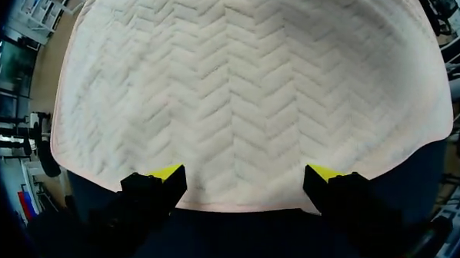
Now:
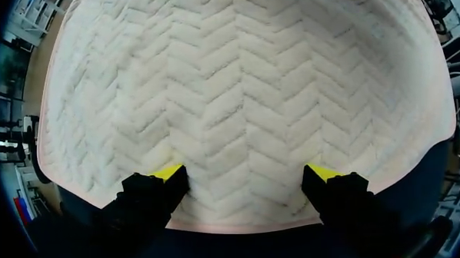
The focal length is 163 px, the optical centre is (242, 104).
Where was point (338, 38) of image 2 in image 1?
[318, 41]
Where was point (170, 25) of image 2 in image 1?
[172, 34]
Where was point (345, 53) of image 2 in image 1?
[325, 55]
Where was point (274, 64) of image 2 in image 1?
[256, 66]
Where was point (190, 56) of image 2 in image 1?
[188, 60]
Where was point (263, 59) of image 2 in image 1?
[247, 62]
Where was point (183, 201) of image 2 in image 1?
hidden
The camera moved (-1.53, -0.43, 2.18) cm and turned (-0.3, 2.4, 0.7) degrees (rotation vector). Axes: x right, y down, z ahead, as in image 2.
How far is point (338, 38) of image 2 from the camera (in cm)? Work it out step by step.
Match in image 1: (318, 41)
Lens distortion: too large to triangulate
Depth by eye ≈ 10.6 cm
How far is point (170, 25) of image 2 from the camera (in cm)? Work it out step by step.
Match in image 1: (172, 34)
Lens distortion: too large to triangulate
Depth by eye ≈ 10.2 cm
